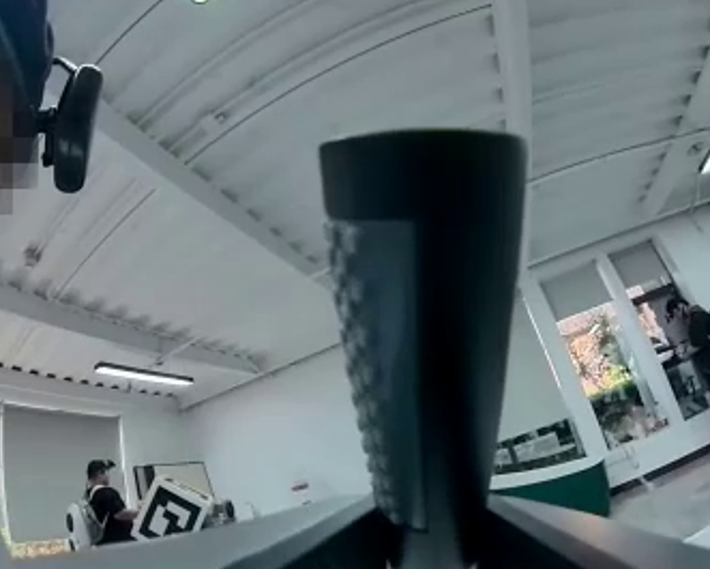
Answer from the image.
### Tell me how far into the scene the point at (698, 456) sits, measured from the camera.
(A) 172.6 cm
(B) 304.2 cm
A

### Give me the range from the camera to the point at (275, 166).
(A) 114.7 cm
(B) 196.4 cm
B

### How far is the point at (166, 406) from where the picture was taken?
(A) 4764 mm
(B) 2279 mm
A

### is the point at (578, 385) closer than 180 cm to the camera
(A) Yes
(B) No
B

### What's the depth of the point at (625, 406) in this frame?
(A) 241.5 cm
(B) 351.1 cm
A

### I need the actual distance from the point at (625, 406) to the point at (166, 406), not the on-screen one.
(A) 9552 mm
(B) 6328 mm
B

